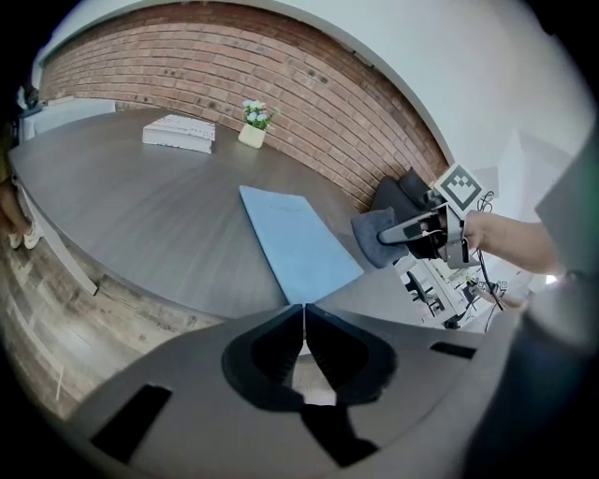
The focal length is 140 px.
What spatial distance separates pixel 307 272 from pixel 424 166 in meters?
1.20

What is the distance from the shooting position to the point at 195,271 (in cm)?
10.5

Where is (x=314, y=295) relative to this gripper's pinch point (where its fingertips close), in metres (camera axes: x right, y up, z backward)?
(0.005, -0.011, -0.040)

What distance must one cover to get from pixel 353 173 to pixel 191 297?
3.055 ft

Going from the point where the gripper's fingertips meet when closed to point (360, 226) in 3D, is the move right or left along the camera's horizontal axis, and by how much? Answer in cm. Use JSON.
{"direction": "right", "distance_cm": 10.2}

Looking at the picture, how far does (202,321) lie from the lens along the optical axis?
88 millimetres

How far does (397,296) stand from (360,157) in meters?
0.78

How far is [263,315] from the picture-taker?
0.257ft

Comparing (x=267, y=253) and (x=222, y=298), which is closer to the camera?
(x=222, y=298)

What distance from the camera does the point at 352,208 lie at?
0.59 meters

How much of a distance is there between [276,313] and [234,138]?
65.3 cm

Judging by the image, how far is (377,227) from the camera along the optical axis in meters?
0.24

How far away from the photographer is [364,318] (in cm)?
6.9

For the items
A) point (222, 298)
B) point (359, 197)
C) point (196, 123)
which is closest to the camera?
point (222, 298)

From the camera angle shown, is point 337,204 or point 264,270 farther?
point 337,204

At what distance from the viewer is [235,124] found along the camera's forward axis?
576 mm

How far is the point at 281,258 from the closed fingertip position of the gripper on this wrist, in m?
0.07

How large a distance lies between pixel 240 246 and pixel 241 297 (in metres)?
0.06

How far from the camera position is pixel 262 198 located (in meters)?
0.23

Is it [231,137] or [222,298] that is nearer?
[222,298]

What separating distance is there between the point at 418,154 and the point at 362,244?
1.01 metres

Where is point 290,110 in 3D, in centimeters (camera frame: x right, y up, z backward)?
(-5.7, 63.5, -56.5)

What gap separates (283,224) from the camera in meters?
0.21

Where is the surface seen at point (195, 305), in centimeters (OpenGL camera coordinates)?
(-8.3, -5.3, -8.8)

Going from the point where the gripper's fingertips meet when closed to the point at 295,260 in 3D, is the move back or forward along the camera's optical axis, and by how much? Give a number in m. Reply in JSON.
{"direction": "forward", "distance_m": 0.063}

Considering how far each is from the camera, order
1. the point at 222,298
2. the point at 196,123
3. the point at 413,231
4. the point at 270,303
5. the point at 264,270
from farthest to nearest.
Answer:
the point at 196,123 > the point at 413,231 > the point at 264,270 > the point at 270,303 > the point at 222,298

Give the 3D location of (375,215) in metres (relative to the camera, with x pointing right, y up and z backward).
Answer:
(0.136, 0.040, -0.241)
